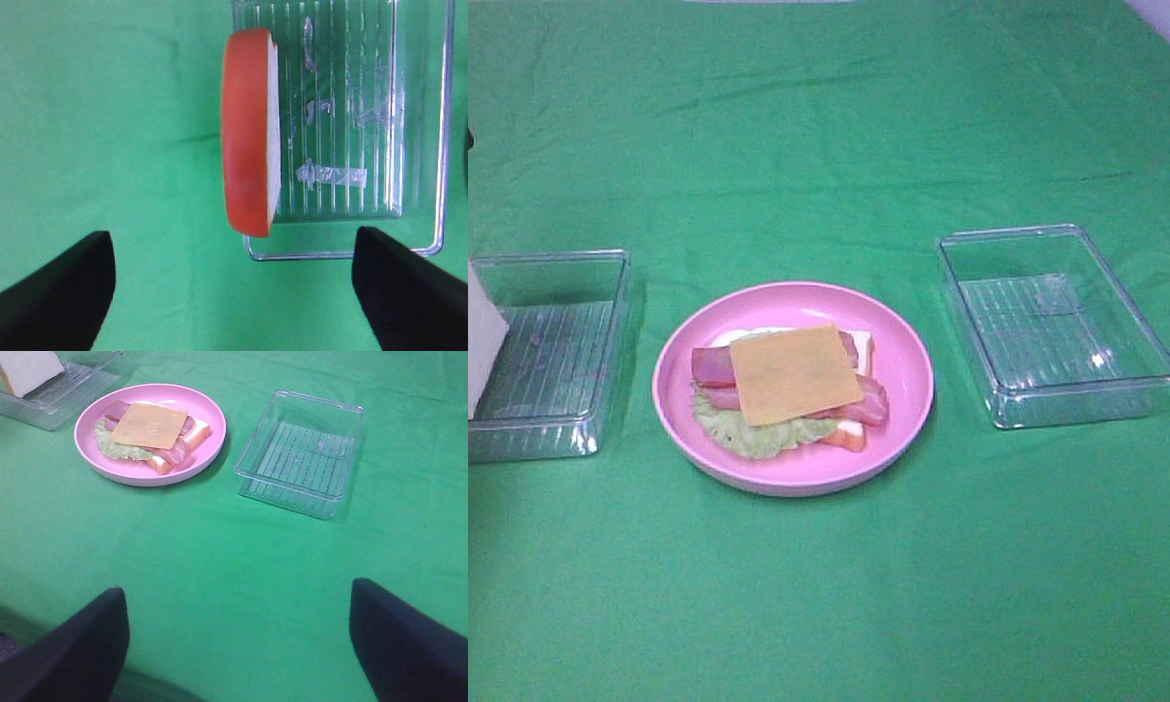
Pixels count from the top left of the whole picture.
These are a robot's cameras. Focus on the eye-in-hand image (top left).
Question: Going by depth from the camera, is the spot at pixel x=172, y=303 the nearer one relative to the slice at x=251, y=132? (yes/no)
Answer: No.

Question: Less than 60 cm between the lens and the spot at pixel x=220, y=47? (yes/no)
Answer: Yes.

Question: Camera distance of the spot at pixel x=322, y=167?
Answer: 28.8 cm.

